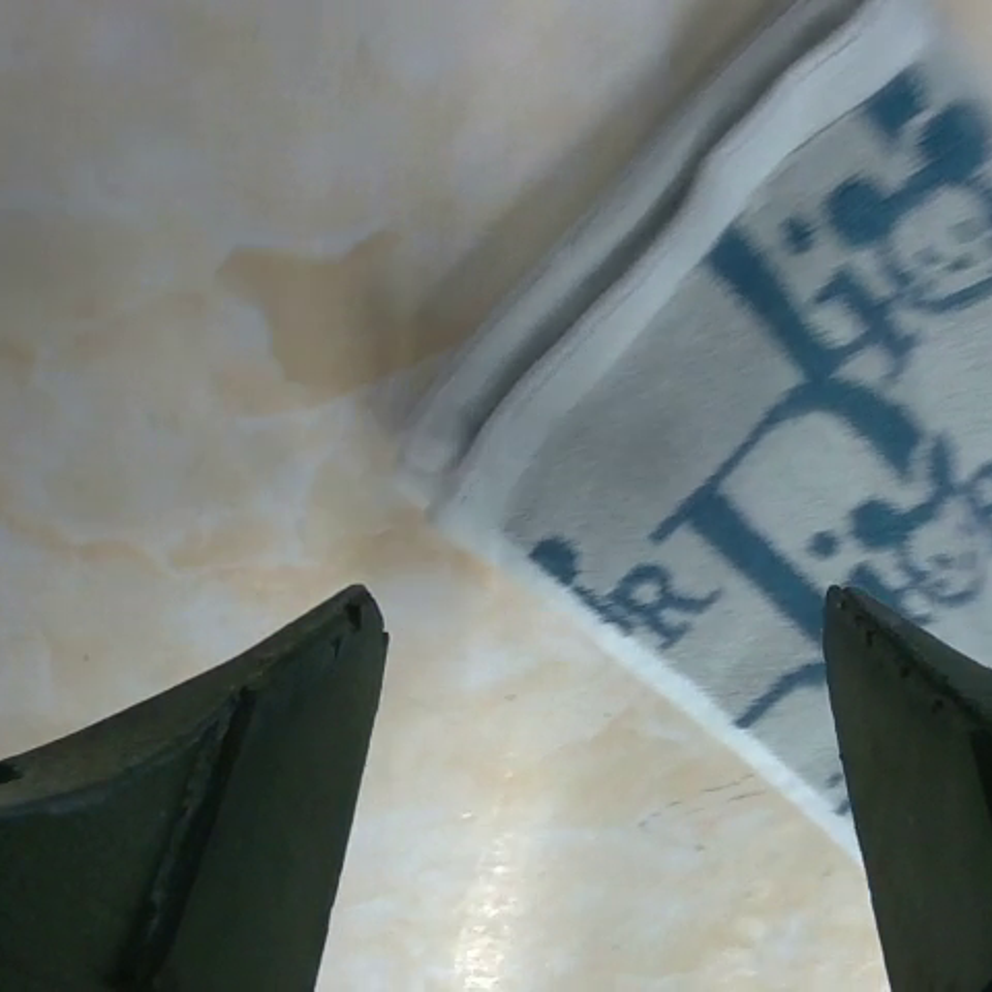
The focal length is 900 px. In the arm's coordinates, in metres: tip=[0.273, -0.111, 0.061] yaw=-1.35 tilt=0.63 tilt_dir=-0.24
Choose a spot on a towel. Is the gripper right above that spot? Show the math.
Towel: pixel (833, 404)
Spot straight below the gripper: (546, 535)
Gap right in the image: about 0.064 m
Gap up in the image: about 0.024 m
Image right, in the arm's axes = (cos(yaw), sin(yaw)) = (cos(-1.35), sin(-1.35)) = (0.219, -0.976)
Image up, in the arm's axes = (-sin(yaw), cos(yaw)) = (0.976, 0.219)
Move = gap right * image right + gap up * image up = 0.064 * (0.219, -0.976) + 0.024 * (0.976, 0.219) = (0.037, -0.057) m
Goal = tip + move = (0.273, -0.111) + (0.037, -0.057) = (0.310, -0.168) m
Distance to move = sqrt(0.037^2 + (-0.057)^2) = 0.068 m
Lined up (within 0.02 m)? 0.068 >= 0.02, so no
